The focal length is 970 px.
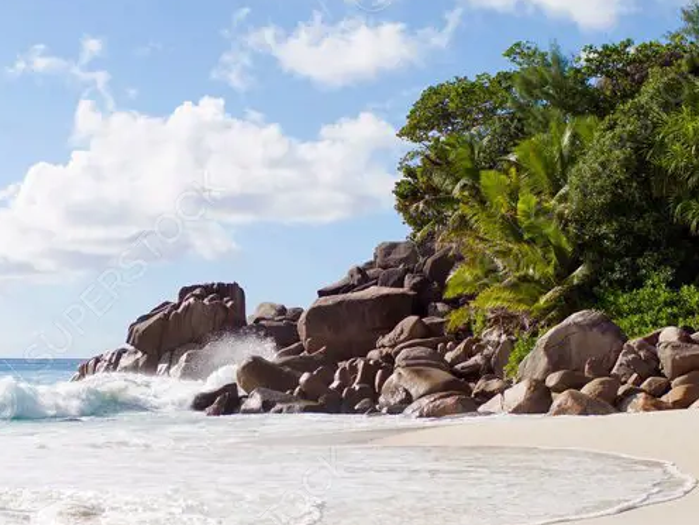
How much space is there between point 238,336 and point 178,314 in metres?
3.16

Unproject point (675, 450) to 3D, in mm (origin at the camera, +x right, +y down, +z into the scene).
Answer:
(3541, 2077, 11091)

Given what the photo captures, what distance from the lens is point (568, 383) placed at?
18498mm

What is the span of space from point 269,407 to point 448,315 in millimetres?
6958

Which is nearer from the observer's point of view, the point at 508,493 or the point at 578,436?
the point at 508,493

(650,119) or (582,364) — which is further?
(650,119)

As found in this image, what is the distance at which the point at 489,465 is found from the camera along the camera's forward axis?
10346mm

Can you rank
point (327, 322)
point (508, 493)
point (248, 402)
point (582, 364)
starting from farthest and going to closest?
point (327, 322)
point (248, 402)
point (582, 364)
point (508, 493)

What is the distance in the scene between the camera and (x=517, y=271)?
80.2 ft

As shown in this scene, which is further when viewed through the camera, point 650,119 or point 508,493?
point 650,119

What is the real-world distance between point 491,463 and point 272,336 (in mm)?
22849

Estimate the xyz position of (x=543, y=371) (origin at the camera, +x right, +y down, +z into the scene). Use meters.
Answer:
(3.68, 2.12, 19.22)

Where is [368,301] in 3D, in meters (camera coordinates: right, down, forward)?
(0.52, 1.14, 28.67)

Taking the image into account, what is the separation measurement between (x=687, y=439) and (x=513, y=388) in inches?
282

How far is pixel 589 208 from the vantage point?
23.5 meters

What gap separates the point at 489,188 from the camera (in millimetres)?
26523

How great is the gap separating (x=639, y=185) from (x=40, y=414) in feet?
52.4

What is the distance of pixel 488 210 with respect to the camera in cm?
2625

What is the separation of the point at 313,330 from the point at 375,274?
518 centimetres

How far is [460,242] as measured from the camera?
2796cm

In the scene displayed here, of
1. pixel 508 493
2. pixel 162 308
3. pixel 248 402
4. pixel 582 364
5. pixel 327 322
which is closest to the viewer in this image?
pixel 508 493

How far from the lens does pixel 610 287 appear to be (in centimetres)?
2301

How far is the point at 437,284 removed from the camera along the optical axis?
101 ft
